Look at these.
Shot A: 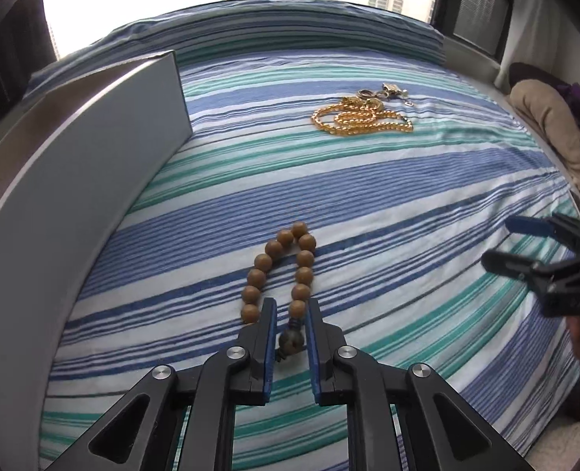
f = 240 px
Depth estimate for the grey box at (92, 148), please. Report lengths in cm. Roughly 11.6 cm
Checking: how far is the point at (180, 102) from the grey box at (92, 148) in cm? Roughly 10.4 cm
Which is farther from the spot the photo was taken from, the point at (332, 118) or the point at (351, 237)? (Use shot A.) The point at (332, 118)
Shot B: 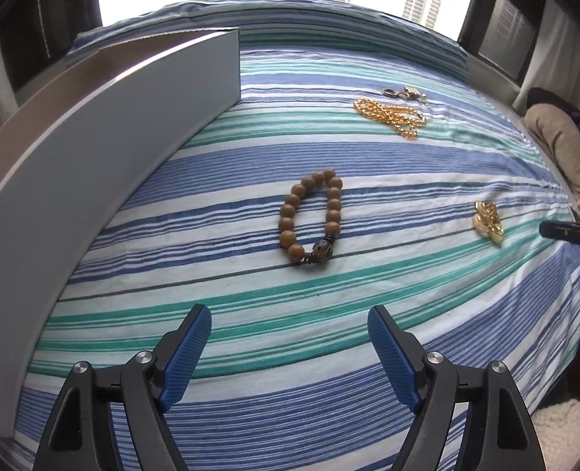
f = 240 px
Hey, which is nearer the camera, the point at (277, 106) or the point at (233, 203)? The point at (233, 203)
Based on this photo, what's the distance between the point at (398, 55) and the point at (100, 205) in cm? Roughly 74.0 cm
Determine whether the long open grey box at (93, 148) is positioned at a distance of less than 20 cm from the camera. Yes
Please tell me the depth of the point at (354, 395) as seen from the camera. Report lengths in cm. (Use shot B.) Roughly 11.5 cm
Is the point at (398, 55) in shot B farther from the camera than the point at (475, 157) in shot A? Yes
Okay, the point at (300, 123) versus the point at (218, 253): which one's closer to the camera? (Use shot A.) The point at (218, 253)
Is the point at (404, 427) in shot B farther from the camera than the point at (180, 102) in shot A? No
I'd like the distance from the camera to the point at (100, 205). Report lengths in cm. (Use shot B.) Roughly 14.6 cm
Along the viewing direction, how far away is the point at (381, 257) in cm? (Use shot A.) Roughly 15.9 cm
